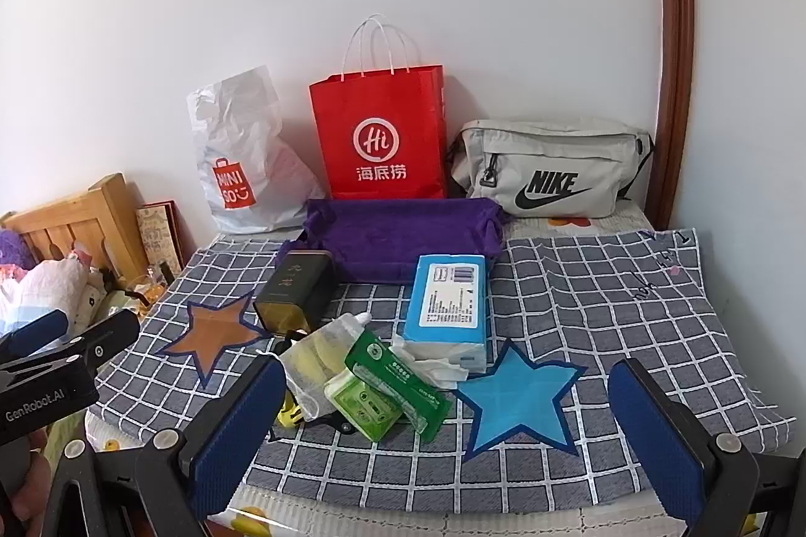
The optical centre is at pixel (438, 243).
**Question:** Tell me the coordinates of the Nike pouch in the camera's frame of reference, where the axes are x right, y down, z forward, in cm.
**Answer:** [16.4, -14.5, 65.1]

